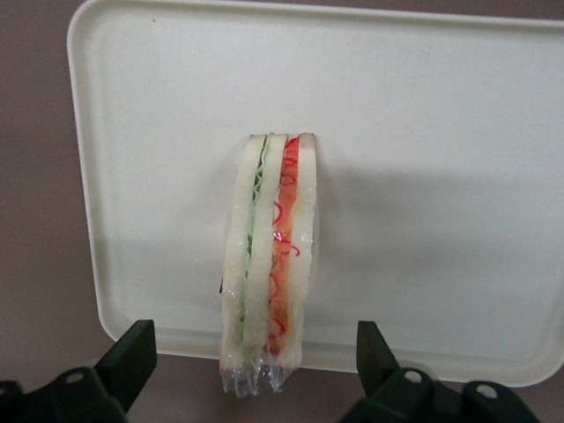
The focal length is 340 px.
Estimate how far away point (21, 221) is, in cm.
27.4
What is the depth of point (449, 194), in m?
0.245
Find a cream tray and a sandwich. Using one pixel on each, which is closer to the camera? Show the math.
Cream tray: pixel (423, 123), depth ≈ 23.1 cm
Sandwich: pixel (269, 256), depth ≈ 18.8 cm
Depths: 18.8 < 23.1
Closer to the camera: sandwich
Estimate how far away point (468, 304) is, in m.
0.271
